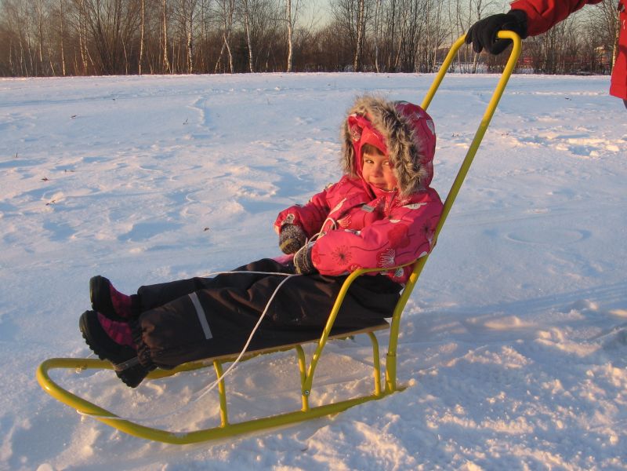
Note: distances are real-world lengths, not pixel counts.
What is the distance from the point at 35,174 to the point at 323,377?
15.5 feet

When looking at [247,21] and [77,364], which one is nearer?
[77,364]

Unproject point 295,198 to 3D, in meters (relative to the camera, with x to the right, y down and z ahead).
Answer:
(-0.17, -0.33, 5.17)

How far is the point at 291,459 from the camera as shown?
2.00 metres

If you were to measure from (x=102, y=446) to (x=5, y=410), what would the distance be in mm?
495

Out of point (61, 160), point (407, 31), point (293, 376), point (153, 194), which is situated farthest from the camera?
point (407, 31)

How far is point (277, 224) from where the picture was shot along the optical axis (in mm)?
2863

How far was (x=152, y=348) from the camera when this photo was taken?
6.77 feet

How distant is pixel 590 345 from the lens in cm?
267

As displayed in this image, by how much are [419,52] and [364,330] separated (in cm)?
3311

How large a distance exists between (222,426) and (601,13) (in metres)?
31.3

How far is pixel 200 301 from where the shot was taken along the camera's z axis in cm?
216

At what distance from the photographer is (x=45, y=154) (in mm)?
7059

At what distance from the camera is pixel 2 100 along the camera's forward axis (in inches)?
418

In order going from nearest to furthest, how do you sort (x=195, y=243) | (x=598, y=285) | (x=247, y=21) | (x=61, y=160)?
(x=598, y=285) < (x=195, y=243) < (x=61, y=160) < (x=247, y=21)

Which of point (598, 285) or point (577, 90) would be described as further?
point (577, 90)

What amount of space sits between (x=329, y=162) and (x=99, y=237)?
3.02 m

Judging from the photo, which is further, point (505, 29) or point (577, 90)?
point (577, 90)

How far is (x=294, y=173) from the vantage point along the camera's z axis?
5.99m

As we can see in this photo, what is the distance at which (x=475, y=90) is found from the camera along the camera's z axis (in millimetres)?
12305

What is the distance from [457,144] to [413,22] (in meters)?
26.3

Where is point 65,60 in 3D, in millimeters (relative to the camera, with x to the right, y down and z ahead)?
(-16753, -11777, 38438)

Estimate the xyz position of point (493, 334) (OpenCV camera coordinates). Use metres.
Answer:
(0.92, 0.50, 2.90)
